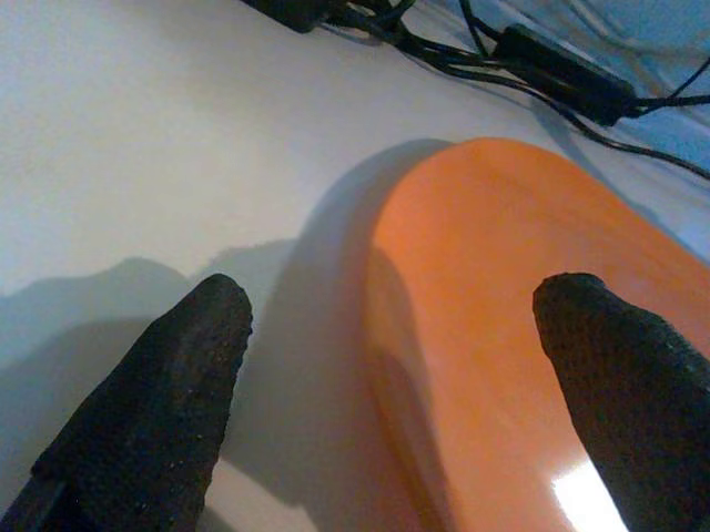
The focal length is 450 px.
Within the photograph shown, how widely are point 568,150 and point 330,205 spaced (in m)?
0.227

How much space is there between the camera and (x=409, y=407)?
0.372 ft

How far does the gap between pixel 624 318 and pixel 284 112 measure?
0.168 metres

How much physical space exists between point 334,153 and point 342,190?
0.024 m

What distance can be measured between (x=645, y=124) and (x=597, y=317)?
0.416m

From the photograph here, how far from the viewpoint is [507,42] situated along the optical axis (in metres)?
0.387

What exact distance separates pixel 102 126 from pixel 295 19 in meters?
0.155

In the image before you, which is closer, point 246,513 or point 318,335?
point 246,513

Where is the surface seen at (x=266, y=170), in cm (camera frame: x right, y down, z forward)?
(-3.4, -3.9, 16.9)

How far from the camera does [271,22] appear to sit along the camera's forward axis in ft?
0.878

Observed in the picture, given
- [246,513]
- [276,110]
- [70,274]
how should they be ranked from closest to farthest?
[246,513] → [70,274] → [276,110]

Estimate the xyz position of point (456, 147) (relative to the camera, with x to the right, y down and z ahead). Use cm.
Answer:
(4.3, -5.3, 19.1)

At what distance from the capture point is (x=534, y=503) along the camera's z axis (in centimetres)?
11.2

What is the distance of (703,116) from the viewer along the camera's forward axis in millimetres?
389

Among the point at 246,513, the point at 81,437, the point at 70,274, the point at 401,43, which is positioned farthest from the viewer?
the point at 401,43

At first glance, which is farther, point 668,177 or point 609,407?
point 668,177

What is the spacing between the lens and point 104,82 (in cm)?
16.9

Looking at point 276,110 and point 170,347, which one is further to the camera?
point 276,110

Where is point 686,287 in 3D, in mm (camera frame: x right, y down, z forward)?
(172, 8, 232)

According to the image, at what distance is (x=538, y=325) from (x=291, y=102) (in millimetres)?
159

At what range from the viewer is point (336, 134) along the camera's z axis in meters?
0.205

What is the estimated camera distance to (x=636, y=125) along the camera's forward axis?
0.406m

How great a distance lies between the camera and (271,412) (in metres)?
0.106
